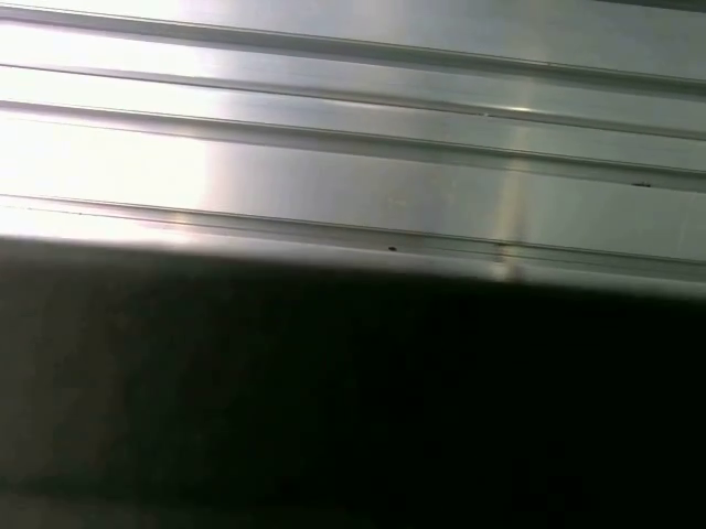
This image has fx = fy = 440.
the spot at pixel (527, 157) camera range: 8 inches
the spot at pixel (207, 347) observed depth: 7 inches
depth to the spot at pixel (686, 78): 7 inches
